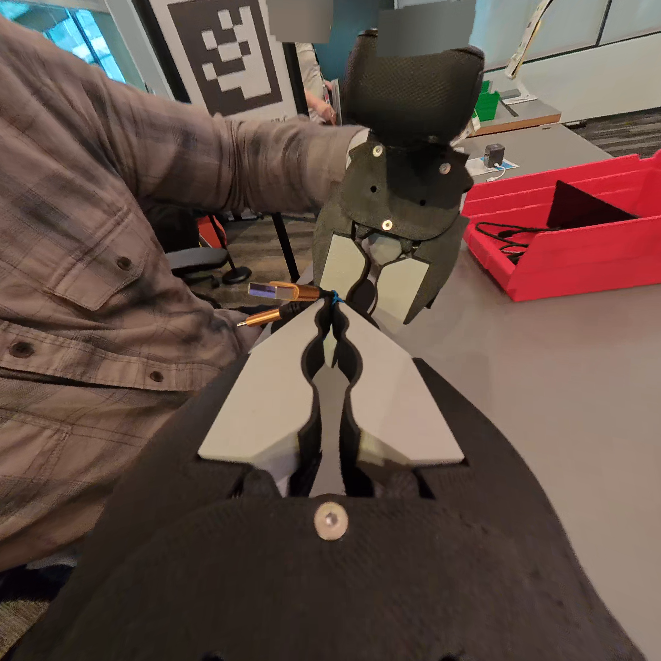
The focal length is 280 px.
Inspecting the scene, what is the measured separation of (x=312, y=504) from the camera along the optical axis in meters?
0.052

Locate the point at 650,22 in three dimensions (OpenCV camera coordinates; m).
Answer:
(3.497, -3.369, 3.034)

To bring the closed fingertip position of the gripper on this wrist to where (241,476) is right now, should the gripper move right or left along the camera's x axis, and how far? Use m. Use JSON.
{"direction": "left", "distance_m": 0.020}

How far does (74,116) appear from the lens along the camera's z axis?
0.260 m

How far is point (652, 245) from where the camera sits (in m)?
0.314

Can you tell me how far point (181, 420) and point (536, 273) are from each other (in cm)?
41.4

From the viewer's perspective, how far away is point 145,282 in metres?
0.299

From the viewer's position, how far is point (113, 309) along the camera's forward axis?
0.270 metres

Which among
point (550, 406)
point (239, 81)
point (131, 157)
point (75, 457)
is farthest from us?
point (239, 81)

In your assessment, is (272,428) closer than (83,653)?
No

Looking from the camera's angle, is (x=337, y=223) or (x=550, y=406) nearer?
(x=337, y=223)

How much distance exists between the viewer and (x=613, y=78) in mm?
3320

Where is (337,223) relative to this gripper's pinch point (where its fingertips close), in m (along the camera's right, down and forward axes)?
(0.004, -0.055, 0.029)

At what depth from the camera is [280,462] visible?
0.222 ft

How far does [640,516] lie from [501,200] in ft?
1.491

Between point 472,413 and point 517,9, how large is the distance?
210.02 inches

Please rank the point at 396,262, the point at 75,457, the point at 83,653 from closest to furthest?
the point at 83,653
the point at 396,262
the point at 75,457

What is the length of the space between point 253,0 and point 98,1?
5896mm

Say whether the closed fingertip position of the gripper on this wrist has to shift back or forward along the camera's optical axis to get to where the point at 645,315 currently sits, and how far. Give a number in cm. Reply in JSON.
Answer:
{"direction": "forward", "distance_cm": 17.1}

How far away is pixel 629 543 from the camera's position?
0.186 metres

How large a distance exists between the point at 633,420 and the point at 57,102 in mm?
585

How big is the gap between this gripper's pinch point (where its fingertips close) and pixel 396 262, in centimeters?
5.5

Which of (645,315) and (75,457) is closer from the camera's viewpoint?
(75,457)

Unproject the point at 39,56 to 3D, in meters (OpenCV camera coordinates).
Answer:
(-0.257, -0.243, 0.245)

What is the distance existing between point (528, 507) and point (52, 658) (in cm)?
7.9

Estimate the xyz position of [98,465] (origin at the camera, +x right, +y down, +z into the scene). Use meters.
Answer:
(-0.195, 0.114, 0.233)

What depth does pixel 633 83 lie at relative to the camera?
330.7 centimetres
